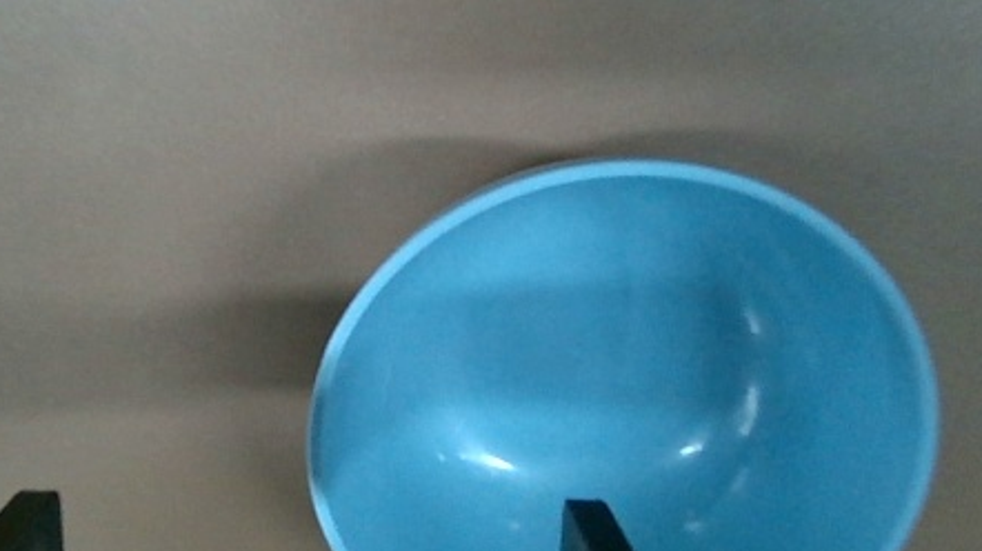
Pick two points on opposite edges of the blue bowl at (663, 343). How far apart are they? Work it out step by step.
Actual size ≈ 13.7 cm
Opposite edges: (308, 476), (929, 364)
Size in the image = √((929 - 308)² + (476 - 364)²) = 631 px
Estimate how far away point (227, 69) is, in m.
0.22
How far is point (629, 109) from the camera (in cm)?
21.9
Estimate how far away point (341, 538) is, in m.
0.20
